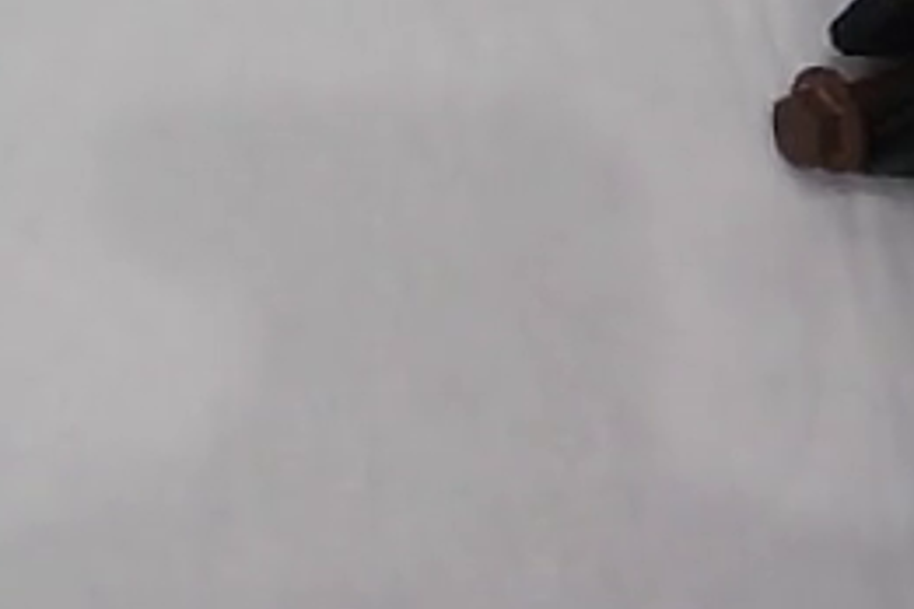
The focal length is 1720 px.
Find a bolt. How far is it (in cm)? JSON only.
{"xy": [817, 127], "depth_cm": 32.6}
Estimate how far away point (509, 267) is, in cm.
32.4
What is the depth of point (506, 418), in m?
0.312
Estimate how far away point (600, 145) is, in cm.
33.7
